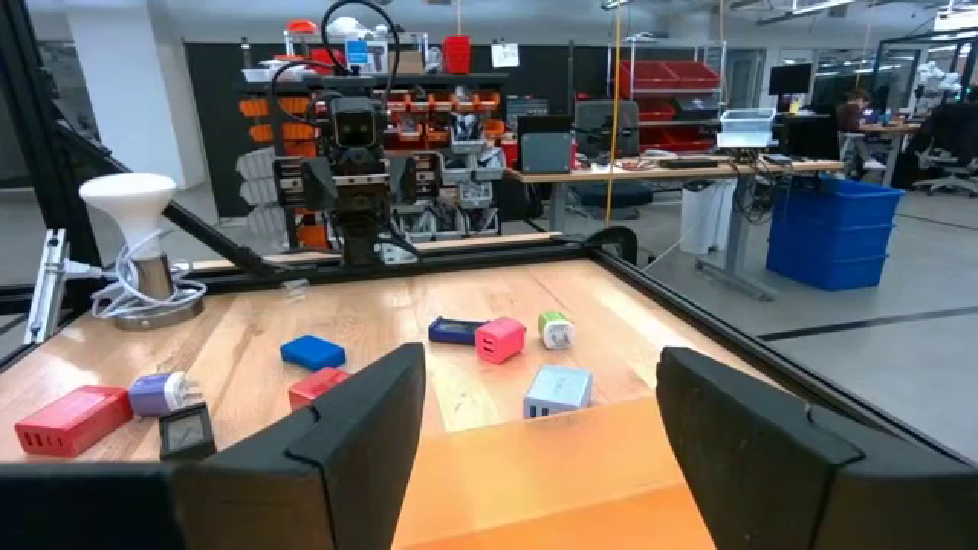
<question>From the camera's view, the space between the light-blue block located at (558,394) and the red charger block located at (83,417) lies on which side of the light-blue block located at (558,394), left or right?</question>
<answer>left</answer>
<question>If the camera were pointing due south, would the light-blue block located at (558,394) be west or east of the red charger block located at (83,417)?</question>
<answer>west</answer>
